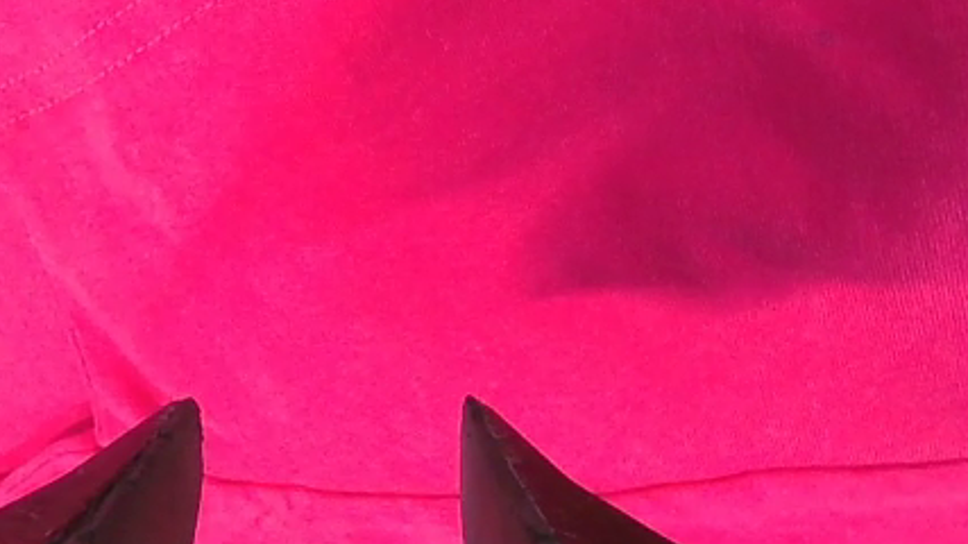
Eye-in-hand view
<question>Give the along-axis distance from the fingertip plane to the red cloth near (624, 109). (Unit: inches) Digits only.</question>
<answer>1.6</answer>
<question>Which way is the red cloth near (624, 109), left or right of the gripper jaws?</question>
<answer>right</answer>
